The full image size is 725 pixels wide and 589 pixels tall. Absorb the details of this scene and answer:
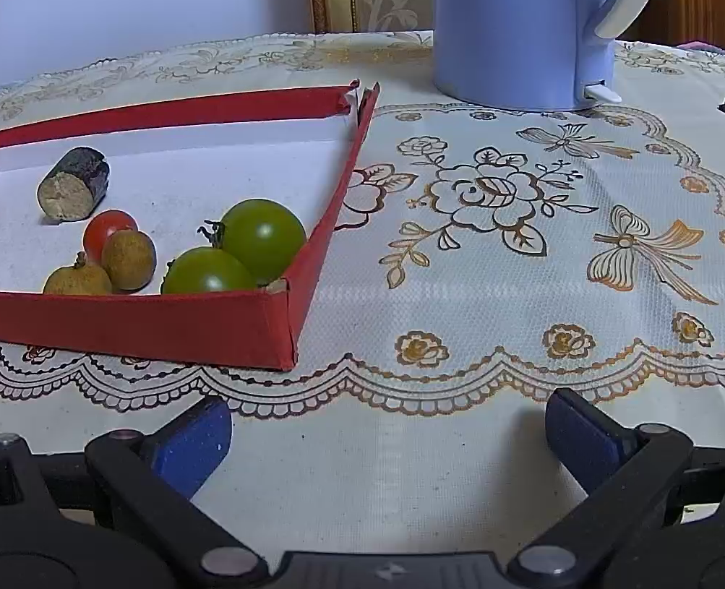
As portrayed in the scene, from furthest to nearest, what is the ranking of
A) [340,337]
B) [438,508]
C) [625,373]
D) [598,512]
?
[340,337], [625,373], [438,508], [598,512]

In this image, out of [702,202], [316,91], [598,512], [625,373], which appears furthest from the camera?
[316,91]

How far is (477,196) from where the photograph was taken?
26.1 cm

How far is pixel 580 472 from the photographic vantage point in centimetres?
11.0

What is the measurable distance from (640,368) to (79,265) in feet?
0.701

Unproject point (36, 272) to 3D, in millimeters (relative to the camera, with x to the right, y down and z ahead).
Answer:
(-165, -9, 239)

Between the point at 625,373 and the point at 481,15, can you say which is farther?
the point at 481,15

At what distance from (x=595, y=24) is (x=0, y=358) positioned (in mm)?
388

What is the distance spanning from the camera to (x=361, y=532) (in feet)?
0.433

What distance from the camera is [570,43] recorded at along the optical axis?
12.71 inches

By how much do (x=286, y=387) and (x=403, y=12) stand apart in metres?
0.811

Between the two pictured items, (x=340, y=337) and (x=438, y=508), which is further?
(x=340, y=337)

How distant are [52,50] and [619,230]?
3.416ft

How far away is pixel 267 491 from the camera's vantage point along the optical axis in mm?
144

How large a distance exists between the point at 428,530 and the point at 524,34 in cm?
32.0

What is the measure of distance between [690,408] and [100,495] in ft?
0.540

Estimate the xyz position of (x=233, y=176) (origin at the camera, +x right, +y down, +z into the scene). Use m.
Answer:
(-0.073, -0.065, 0.292)

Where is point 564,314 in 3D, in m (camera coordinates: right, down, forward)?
(0.074, 0.008, 0.190)

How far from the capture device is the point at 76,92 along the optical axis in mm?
506

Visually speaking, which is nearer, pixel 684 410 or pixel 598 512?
pixel 598 512

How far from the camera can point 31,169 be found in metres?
0.346

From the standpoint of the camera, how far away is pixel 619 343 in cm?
17.6

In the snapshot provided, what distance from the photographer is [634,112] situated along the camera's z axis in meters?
0.352
